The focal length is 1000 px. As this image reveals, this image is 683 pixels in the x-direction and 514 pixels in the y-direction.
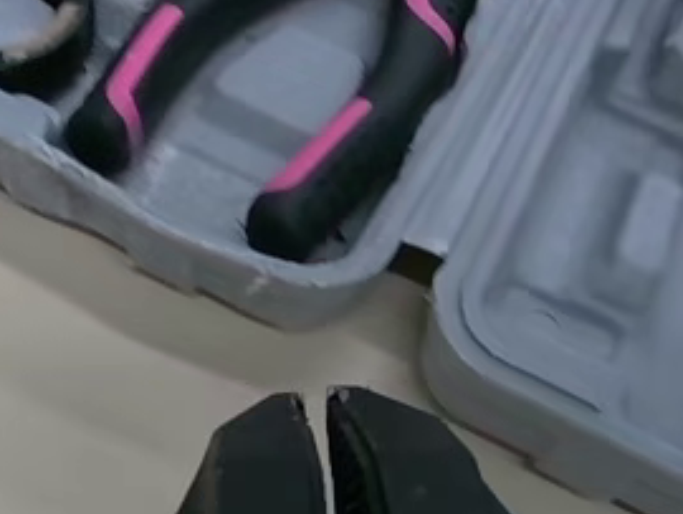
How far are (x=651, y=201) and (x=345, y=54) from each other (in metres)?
0.065

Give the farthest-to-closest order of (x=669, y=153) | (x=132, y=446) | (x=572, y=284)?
1. (x=669, y=153)
2. (x=572, y=284)
3. (x=132, y=446)

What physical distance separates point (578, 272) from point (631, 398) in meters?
0.024

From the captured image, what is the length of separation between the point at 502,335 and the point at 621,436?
2.3 cm

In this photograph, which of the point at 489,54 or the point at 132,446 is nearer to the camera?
the point at 132,446

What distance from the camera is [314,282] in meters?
0.154

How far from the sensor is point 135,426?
153 mm

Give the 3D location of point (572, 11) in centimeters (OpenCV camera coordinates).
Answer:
(4.4, -4.7, 20.2)

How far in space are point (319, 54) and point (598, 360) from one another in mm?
81

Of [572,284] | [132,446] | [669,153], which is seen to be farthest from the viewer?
[669,153]

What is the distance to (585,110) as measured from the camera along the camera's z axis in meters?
0.201

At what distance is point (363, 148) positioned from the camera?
174 mm

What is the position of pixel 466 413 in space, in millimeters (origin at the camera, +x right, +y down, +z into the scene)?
(20, 25, 159)

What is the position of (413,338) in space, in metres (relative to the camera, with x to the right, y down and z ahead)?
(0.012, 0.014, 0.174)

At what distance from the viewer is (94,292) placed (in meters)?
0.166

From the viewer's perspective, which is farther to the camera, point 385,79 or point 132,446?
point 385,79

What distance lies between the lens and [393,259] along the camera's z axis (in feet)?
0.587

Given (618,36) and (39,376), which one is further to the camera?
(618,36)

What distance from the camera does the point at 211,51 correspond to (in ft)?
0.636

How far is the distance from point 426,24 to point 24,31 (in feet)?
0.250

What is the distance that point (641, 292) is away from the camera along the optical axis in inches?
6.92

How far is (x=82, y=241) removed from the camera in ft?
0.563

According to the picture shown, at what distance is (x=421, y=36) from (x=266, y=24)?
32 mm
